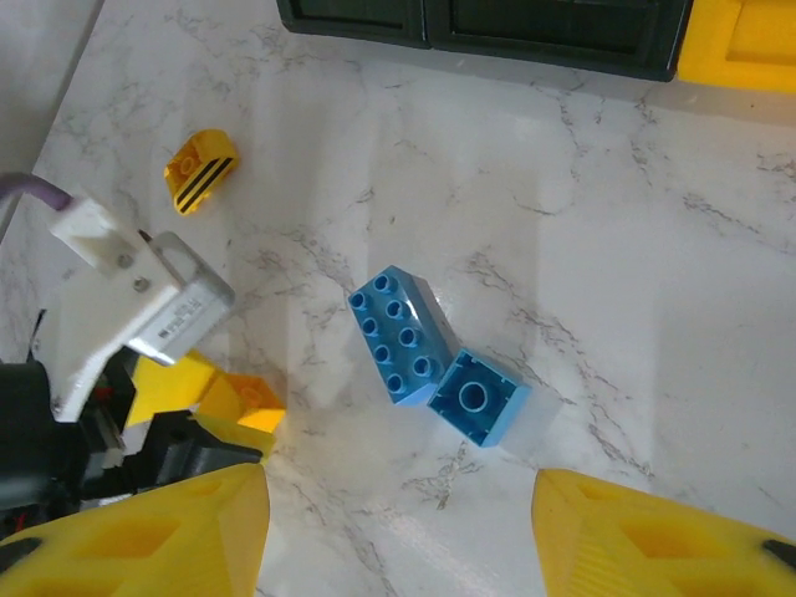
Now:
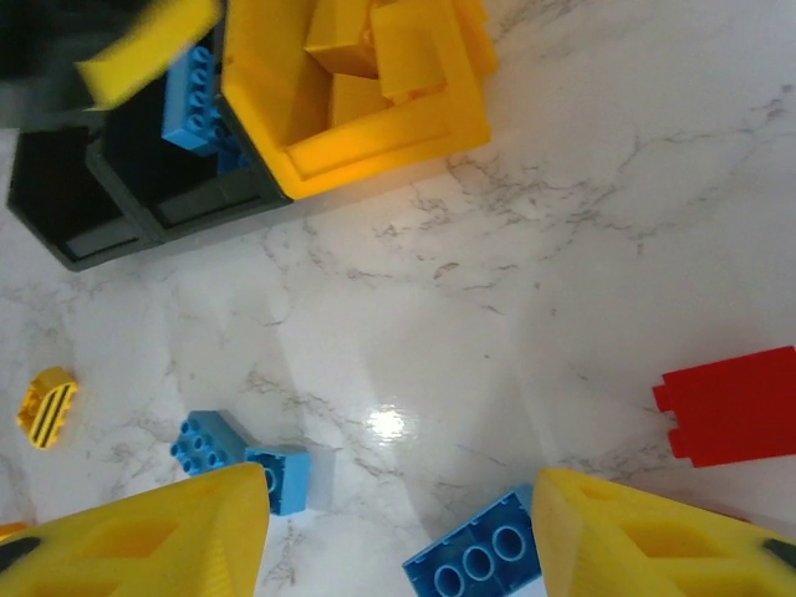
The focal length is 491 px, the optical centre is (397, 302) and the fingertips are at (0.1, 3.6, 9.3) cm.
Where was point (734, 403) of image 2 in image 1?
out of view
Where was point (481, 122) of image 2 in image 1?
out of view
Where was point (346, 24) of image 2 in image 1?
out of view
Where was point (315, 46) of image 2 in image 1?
out of view
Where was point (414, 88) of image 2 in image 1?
out of view
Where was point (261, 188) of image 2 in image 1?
[643, 41]
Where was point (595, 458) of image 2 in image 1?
out of view
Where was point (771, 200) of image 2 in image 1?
out of view
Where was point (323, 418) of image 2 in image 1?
[563, 356]
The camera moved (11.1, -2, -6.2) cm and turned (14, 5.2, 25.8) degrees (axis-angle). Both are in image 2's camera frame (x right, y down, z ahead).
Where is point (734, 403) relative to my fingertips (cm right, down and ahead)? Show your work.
Same point in image 1: out of view, so can't triangulate
Depth ≈ 15.6 cm
Right of the camera = (x - centre x) × depth / focal length = (734 - 397) × 15.6 / 491 = 10.7 cm
Down from the camera = (y - centre y) × depth / focal length = (403 - 302) × 15.6 / 491 = 3.2 cm
Offset = (right, down, depth) - fingertips = (10.7, 3.2, 15.6) - (0.1, 3.6, 9.3) = (10.6, -0.4, 6.3) cm
Would closing now pinch that exact spot? no
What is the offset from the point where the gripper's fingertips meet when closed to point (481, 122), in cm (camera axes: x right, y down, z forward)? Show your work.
Same point in image 1: out of view, so can't triangulate
Depth ≈ 21.2 cm
Right of the camera = (x - centre x) × depth / focal length = (481 - 397) × 21.2 / 491 = 3.6 cm
Down from the camera = (y - centre y) × depth / focal length = (122 - 302) × 21.2 / 491 = -7.8 cm
Offset = (right, down, depth) - fingertips = (3.6, -7.8, 21.2) - (0.1, 3.6, 9.3) = (3.5, -11.4, 11.9) cm
Would closing now pinch that exact spot? no
